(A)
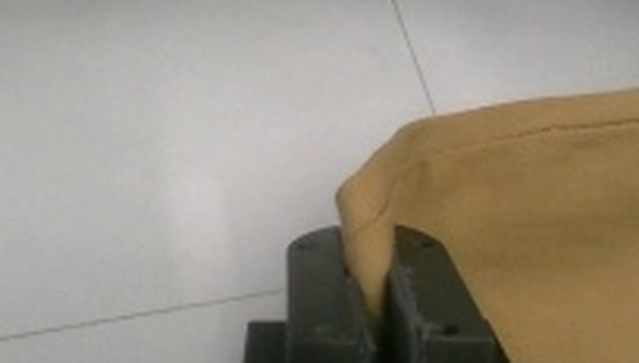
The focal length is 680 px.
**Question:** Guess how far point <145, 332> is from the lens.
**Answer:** I'd say 4.7 inches.

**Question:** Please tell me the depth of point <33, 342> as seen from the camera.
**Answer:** I'd estimate 4.7 inches.

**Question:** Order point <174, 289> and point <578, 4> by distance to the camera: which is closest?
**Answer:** Point <174, 289> is in front.

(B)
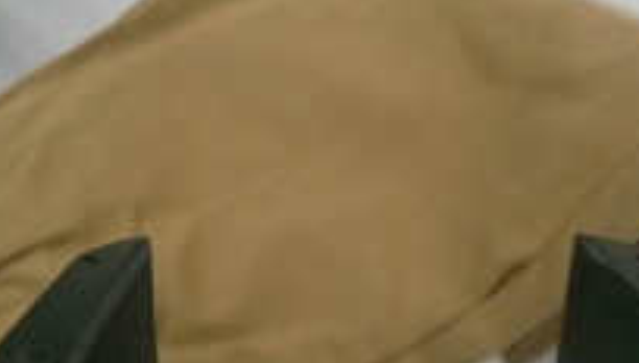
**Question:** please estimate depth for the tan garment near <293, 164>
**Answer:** Depth: 7.7 inches.

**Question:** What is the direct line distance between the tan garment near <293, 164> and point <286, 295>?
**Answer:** They're about 1.6 inches apart.

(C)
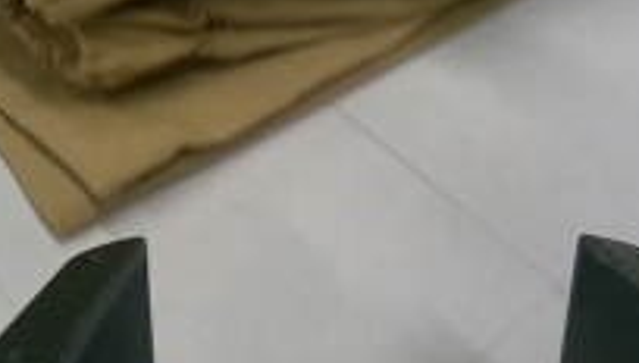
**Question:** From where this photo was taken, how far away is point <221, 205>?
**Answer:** 6.4 inches.

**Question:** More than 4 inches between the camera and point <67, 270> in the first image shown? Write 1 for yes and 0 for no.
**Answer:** 1

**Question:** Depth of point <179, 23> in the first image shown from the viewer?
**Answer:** It's roughly 6.3 inches from the lens.

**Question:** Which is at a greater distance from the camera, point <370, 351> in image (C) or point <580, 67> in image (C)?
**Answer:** It would be point <580, 67> in image (C).

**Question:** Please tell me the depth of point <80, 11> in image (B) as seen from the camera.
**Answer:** Depth: 10.9 inches.

